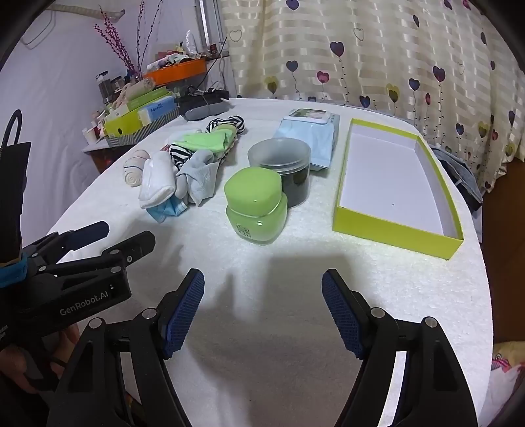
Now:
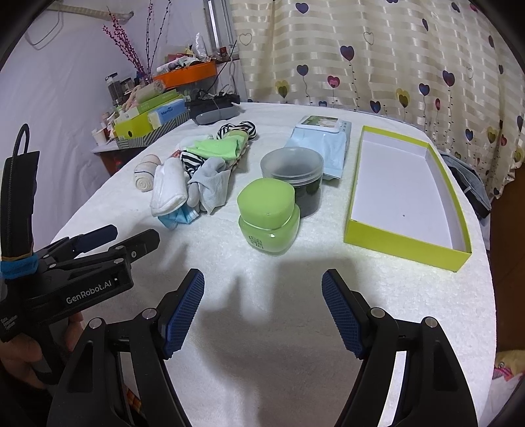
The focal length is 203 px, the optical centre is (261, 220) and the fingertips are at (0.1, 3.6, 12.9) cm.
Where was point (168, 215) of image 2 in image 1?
[156, 207]
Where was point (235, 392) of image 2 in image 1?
[225, 386]
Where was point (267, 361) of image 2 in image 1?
[257, 352]
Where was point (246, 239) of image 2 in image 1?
[234, 228]
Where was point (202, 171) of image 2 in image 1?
[190, 163]
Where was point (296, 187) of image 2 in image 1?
[283, 176]
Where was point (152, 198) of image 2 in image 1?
[140, 191]
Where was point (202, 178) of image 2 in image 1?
[190, 169]
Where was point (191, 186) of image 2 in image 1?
[179, 178]
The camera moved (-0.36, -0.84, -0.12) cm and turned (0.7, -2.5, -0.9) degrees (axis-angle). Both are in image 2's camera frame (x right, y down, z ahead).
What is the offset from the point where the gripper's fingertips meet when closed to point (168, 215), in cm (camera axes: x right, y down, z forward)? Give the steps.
Match in image 1: (156, 207)
Lens distortion: too large to triangulate
Depth by eye ≈ 22.5 cm
Right of the camera ≈ -11.2 cm
Down from the camera ≈ -0.6 cm
From the fingertips = (right, down, depth) − fingertips = (-11.2, -0.6, 22.5) − (0.1, 3.6, 12.9) = (-11.3, -4.2, 9.6) cm
Would closing now pinch that exact spot? no
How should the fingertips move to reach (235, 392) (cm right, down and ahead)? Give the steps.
Match in image 1: (225, 386)
Lens distortion: too large to triangulate
Depth by eye ≈ 11.3 cm
Right of the camera ≈ -2.0 cm
Down from the camera ≈ 13.3 cm
From the fingertips = (right, down, depth) − fingertips = (-2.0, 13.3, 11.3) − (0.1, 3.6, 12.9) = (-2.1, 9.7, -1.6) cm
Would closing now pinch that exact spot? no
